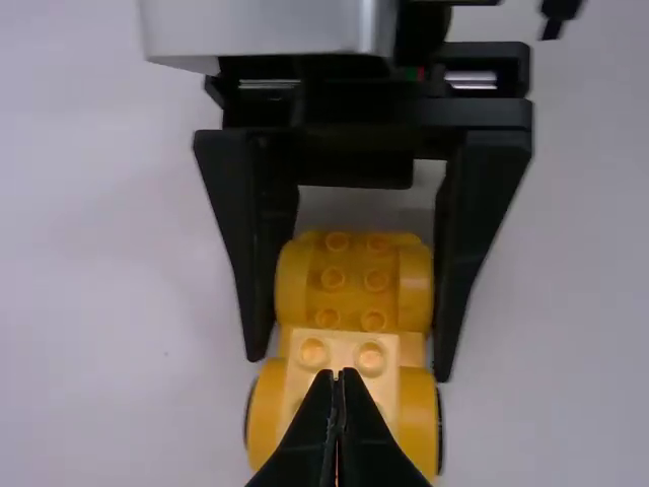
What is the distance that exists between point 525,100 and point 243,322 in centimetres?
11.0

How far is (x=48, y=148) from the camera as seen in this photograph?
0.237 m

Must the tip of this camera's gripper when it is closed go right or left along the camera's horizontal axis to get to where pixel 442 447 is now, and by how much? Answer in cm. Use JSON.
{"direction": "right", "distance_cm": 3.2}

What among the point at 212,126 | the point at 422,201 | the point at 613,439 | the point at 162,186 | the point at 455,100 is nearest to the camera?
the point at 455,100

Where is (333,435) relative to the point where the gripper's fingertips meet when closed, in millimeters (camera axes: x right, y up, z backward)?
(0, 2, 26)

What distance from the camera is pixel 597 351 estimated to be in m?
0.149

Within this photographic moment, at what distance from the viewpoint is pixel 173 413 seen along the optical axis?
0.492 feet

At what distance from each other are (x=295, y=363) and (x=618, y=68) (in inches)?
9.91

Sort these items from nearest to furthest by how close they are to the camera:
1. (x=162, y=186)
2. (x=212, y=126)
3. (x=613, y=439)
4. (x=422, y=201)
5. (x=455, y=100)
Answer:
(x=455, y=100), (x=613, y=439), (x=422, y=201), (x=162, y=186), (x=212, y=126)

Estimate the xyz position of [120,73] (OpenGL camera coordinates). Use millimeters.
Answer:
(-148, 120, -271)

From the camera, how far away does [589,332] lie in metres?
0.153

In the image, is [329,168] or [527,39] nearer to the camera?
[329,168]

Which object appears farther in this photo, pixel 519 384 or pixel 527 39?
pixel 527 39

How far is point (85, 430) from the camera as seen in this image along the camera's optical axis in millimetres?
149

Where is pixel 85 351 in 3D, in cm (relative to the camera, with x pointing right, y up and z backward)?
(-10.5, -4.4, -16.6)

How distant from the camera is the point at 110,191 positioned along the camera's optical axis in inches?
8.41

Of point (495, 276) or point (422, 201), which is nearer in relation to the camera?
point (495, 276)

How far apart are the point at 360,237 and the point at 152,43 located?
98mm

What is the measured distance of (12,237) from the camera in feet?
0.664

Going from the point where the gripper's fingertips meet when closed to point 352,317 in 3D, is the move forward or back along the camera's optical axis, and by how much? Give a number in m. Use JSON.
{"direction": "forward", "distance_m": 0.040}

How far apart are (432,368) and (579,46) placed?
9.04 inches

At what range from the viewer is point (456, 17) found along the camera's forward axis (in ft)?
0.885

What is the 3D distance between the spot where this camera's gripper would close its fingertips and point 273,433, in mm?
34

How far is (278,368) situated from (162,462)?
0.061 metres

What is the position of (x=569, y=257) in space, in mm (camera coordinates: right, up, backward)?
(102, -4, -170)

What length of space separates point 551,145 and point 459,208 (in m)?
0.127

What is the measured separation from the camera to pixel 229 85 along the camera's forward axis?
0.124 metres
